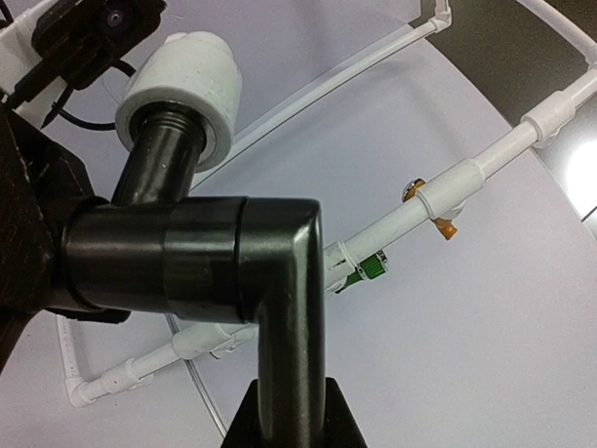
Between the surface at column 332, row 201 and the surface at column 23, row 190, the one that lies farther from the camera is the surface at column 332, row 201.
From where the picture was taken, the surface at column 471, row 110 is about 68.1 cm away.
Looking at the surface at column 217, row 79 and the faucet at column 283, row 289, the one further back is the surface at column 217, row 79.
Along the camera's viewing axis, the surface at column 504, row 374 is 54.1 cm out.
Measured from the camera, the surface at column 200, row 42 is 9.1 cm away.
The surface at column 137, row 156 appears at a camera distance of 7.4 cm.
